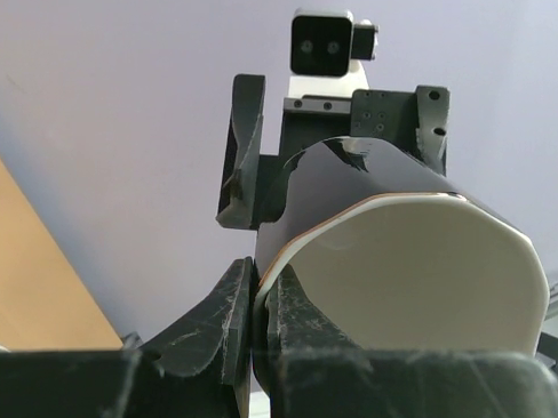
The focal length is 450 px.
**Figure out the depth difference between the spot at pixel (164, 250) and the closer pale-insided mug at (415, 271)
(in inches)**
25.6in

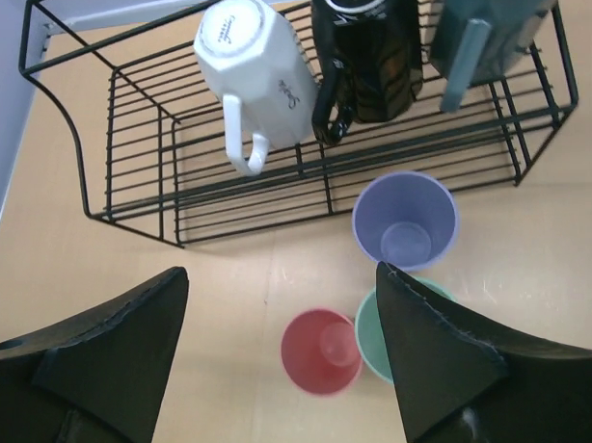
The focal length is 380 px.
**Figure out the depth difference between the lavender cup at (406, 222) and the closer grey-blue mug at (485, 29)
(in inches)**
7.5in

